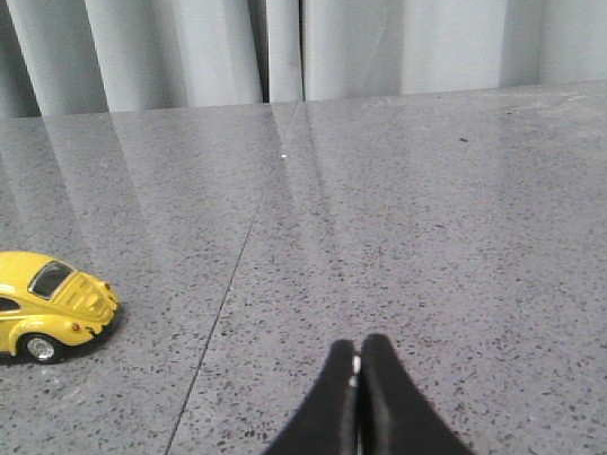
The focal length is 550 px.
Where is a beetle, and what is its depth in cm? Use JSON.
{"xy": [56, 307], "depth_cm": 25.1}
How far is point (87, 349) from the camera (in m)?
0.263
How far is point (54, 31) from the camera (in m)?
0.669
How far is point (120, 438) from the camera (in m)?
0.211
